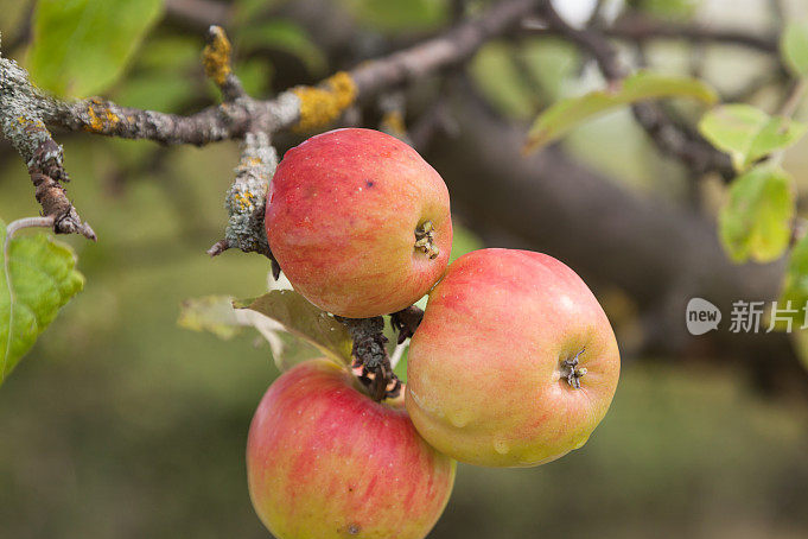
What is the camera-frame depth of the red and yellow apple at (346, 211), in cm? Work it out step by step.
Edges: (358, 127), (358, 319)
Real size parallel to the image plane ≈ 5.4 cm
Size in the image = 319 - 127 = 192 px
Focal length ≈ 4450 px
Depth = focal length * real size / size in the image = 4450 * 5.4 / 192 = 125.2 cm
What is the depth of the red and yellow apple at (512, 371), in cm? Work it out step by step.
Edges: (512, 249), (512, 467)
Real size parallel to the image plane ≈ 6.2 cm
Size in the image = 467 - 249 = 218 px
Depth = focal length * real size / size in the image = 4450 * 6.2 / 218 = 126.6 cm
